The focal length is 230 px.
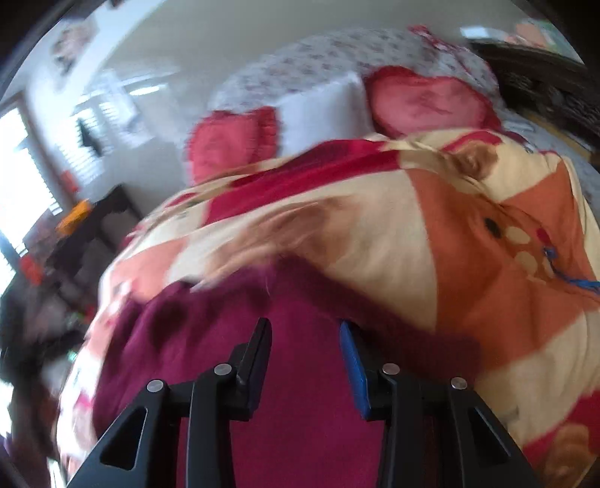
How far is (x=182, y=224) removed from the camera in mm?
370

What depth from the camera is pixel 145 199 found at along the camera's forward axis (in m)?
1.42

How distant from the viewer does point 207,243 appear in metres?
0.29

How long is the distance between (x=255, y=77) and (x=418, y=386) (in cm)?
94.2

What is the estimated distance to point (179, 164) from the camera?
3.940 ft

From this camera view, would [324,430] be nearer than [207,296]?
Yes

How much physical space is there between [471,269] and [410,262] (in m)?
0.05

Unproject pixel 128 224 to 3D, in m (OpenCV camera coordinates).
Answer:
(-1.479, -0.365, 1.554)

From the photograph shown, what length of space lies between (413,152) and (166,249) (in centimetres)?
41.6

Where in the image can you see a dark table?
(86, 233)

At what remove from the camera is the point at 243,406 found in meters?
0.06

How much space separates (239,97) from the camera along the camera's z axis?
67.5 centimetres

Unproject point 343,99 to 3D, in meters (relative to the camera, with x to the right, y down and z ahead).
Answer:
(0.123, -0.493, 0.547)

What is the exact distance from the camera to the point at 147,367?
0.652 feet

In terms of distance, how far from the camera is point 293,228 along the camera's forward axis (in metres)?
0.23

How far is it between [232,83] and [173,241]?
0.73 m

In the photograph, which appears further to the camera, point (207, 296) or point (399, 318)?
point (207, 296)

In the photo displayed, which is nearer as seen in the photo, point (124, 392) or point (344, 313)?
point (344, 313)
